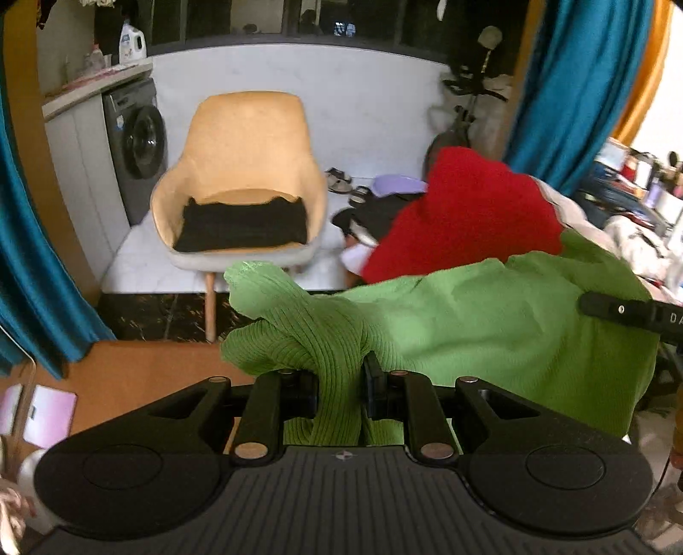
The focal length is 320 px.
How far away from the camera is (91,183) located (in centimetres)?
104.9

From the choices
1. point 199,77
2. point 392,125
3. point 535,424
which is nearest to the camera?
point 535,424

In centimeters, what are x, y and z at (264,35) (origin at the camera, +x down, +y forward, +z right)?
(-149.2, 145.7, -46.9)

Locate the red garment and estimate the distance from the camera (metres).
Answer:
(465, 214), 0.516 metres

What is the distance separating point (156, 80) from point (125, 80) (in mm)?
312

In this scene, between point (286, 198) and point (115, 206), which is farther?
point (115, 206)

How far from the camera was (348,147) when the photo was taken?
2.03 m

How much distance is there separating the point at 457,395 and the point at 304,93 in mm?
2048

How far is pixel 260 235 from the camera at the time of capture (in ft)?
2.94

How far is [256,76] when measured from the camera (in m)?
1.58

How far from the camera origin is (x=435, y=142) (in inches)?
75.75

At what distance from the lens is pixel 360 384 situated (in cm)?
12.3

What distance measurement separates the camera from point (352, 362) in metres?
0.12

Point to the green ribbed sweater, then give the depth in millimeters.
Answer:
[491, 316], 188 millimeters

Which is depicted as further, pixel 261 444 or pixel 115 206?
pixel 115 206

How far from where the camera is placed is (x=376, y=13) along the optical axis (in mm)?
1467

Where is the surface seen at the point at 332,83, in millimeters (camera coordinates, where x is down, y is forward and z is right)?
(-1239, 1711, -57)

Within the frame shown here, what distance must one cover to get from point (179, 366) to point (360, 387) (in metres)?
1.03

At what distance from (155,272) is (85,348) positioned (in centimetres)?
51.2
